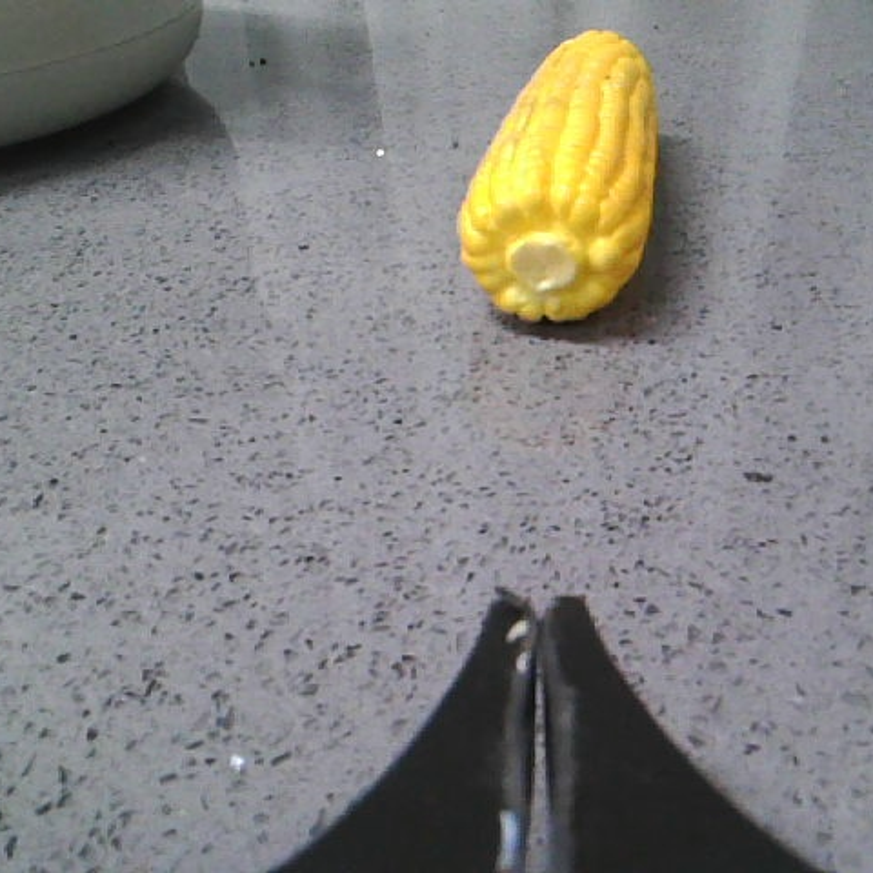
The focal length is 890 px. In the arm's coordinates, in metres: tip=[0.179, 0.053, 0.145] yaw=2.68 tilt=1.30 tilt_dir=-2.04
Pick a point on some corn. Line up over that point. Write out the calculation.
Corn: at (562, 173)
Spot straight below the gripper: (547, 809)
Gap right in the picture ≈ 0.010 m
Gap up in the picture ≈ 0.142 m
Picture right, in the arm's axes = (cos(yaw), sin(yaw)) = (cos(2.68), sin(2.68)) = (-0.895, 0.445)
Picture up, in the arm's axes = (-sin(yaw), cos(yaw)) = (-0.445, -0.895)
Move = gap right · picture right + gap up · picture up = 0.010 · (-0.895, 0.445) + 0.142 · (-0.445, -0.895) = (-0.072, -0.123) m
Goal = tip + move = (0.179, 0.053) + (-0.072, -0.123) = (0.107, -0.070) m
Length of the move = √((-0.072)² + (-0.123)²) = 0.143 m
Already lined up (within 0.02 m)? 0.143 ≥ 0.02, so no
